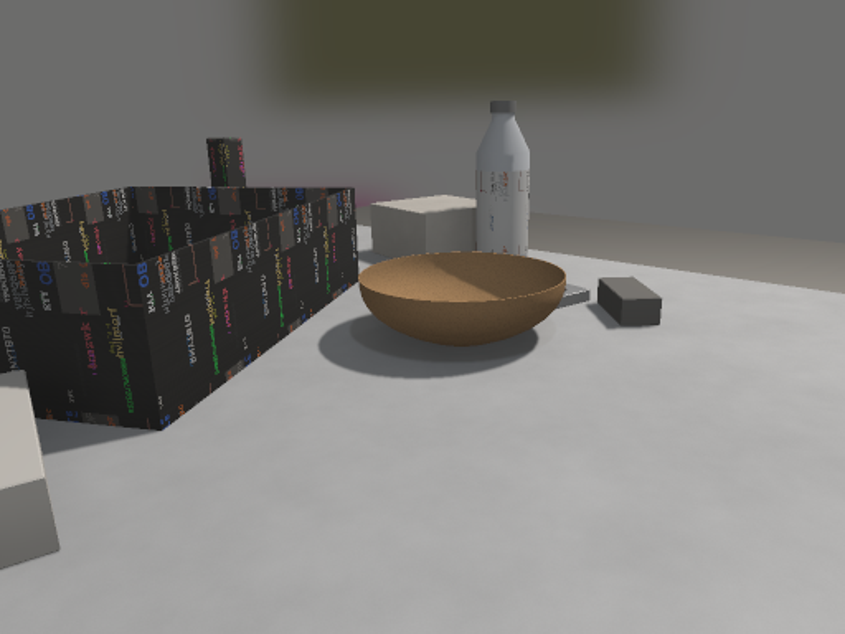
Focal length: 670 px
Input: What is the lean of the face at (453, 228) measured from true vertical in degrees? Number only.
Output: 0
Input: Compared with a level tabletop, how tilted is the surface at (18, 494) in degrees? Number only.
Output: 89
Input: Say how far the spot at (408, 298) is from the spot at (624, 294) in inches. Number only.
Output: 8
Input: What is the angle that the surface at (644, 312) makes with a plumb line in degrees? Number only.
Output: 0
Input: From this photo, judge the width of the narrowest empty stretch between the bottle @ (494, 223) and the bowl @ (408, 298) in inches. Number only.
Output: 6
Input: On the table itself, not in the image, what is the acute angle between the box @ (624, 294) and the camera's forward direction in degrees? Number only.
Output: 1
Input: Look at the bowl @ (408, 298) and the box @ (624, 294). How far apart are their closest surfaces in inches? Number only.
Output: 2
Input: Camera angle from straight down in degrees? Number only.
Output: 73
